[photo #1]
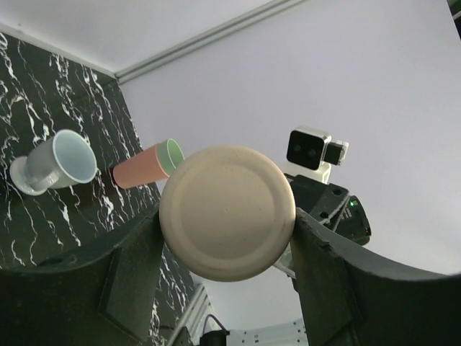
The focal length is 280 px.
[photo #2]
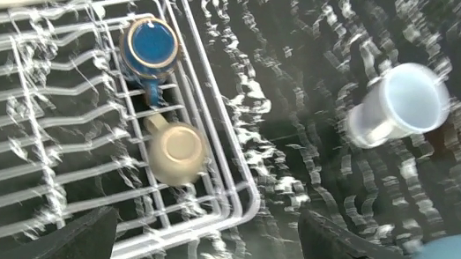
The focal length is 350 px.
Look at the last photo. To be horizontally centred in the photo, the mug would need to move right.
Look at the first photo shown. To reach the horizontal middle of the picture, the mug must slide right.
